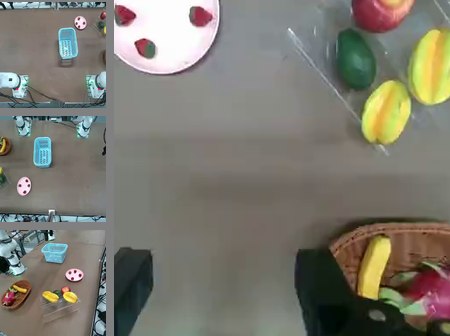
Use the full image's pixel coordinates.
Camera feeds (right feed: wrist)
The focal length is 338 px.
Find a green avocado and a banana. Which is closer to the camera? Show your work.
Green avocado: at (355, 58), depth ≈ 51.0 cm
Banana: at (372, 266), depth ≈ 62.2 cm
Comparison: 51.0 < 62.2
Closer: green avocado
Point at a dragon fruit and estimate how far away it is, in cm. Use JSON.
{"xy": [441, 291], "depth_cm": 59.9}
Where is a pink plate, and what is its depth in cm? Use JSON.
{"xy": [158, 10], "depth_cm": 55.9}
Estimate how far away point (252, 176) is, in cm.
63.3
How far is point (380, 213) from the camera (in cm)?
65.8
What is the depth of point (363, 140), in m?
0.623
